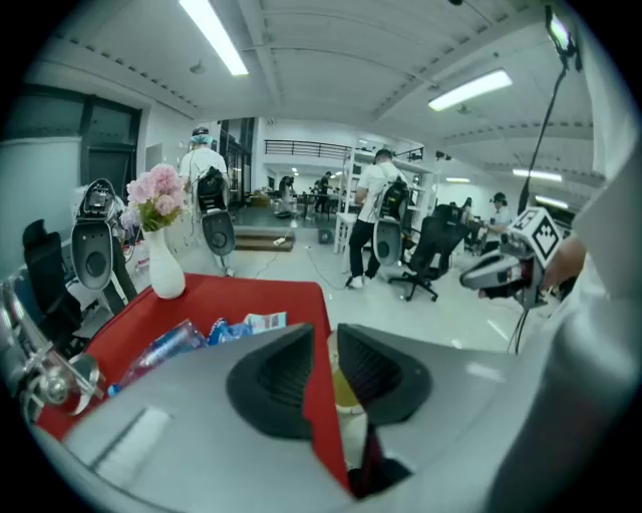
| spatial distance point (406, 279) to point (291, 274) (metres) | 1.59 |
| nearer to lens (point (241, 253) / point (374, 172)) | point (374, 172) |
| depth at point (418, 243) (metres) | 1.47 |
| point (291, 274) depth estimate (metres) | 2.03 |
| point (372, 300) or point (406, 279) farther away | point (406, 279) |
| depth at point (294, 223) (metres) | 3.73 |
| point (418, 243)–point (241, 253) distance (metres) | 2.66 |
